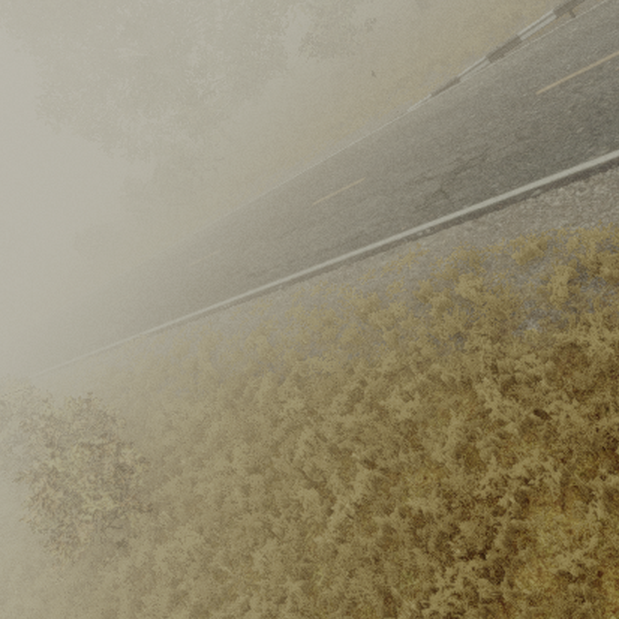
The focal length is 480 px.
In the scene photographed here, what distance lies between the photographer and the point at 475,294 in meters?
8.83

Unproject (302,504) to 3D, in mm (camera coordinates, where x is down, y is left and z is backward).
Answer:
(3581, 186, -9029)

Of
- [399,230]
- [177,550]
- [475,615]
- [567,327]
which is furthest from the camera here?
[399,230]

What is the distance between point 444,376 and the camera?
8.48 meters

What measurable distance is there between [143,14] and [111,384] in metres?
22.3

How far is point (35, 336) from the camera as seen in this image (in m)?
34.0

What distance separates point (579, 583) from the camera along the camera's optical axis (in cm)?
584

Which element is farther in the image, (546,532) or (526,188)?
(526,188)

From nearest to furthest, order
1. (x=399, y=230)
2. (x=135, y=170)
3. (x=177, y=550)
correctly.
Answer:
(x=177, y=550), (x=399, y=230), (x=135, y=170)

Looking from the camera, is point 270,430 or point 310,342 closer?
point 270,430

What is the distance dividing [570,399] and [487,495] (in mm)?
1811

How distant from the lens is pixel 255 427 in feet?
35.1

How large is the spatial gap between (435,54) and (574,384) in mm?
16498

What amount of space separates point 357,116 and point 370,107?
867mm

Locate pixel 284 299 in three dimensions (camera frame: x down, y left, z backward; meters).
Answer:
(-0.34, 0.82, -14.24)

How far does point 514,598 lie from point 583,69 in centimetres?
1146

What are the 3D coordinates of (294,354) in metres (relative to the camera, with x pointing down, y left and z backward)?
(1.06, 0.41, -11.57)

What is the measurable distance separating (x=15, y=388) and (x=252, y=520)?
1176cm

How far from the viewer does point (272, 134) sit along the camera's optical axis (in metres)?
27.7

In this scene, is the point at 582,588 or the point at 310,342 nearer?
the point at 582,588

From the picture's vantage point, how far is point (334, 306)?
40.3ft

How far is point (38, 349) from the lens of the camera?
99.2 feet

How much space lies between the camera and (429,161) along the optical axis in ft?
44.5
